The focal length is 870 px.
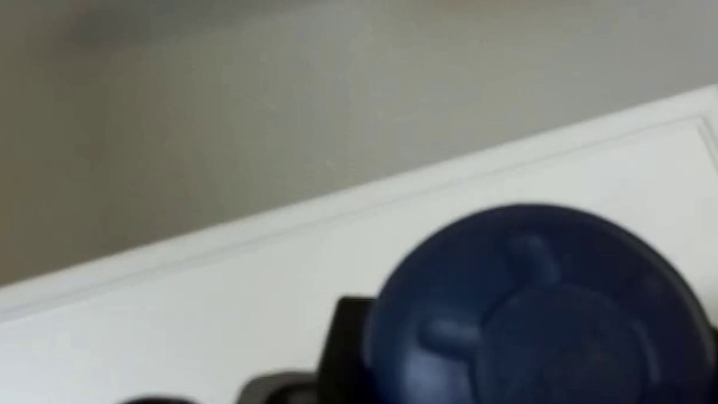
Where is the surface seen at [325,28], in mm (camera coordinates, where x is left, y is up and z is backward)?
(26, 133, -675)

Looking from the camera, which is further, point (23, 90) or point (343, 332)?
point (23, 90)

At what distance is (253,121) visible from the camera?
0.657 meters

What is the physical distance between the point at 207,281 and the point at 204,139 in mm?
444

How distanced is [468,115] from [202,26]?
22.8cm

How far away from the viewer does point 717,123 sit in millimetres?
225

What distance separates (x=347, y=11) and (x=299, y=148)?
0.389 feet

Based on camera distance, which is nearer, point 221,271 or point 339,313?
point 339,313

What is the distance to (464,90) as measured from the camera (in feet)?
2.080

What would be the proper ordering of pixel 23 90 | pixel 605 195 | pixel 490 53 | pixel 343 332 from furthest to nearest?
pixel 23 90 → pixel 490 53 → pixel 605 195 → pixel 343 332

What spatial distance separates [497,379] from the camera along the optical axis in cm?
12.3

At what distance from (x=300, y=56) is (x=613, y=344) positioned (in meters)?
0.567

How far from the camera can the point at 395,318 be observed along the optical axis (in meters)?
0.134

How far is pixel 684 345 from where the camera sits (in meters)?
0.129

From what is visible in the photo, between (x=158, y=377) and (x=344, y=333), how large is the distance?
90 mm

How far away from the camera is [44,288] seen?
0.234 meters

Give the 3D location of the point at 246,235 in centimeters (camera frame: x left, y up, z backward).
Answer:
(3.0, -0.9, -23.2)

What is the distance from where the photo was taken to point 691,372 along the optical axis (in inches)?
5.02

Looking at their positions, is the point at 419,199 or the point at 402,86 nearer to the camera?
the point at 419,199

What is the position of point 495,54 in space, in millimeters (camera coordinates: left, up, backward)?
(-100, 107, -640)

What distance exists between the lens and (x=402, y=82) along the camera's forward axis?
2.118 feet

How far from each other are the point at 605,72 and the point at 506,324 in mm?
527

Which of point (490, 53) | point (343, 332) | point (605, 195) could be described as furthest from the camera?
point (490, 53)
